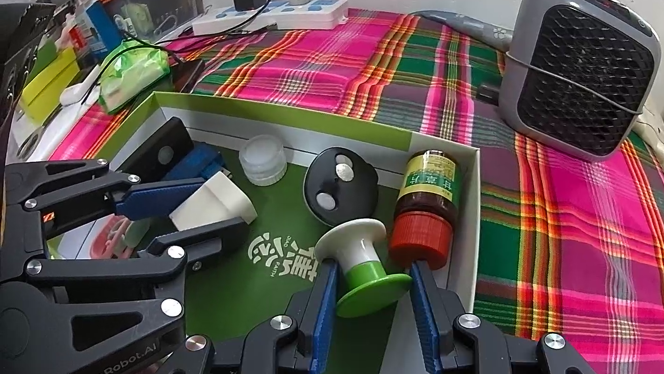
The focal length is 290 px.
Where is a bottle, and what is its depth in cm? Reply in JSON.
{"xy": [427, 204], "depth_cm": 12.7}
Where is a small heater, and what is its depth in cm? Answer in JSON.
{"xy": [584, 68], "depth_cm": 14.0}
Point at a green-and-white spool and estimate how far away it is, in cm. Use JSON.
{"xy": [362, 267], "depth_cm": 10.9}
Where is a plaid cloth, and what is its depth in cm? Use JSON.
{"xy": [584, 209], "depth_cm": 16.4}
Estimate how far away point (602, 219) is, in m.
0.160
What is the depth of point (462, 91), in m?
0.242
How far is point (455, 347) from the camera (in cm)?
7.2
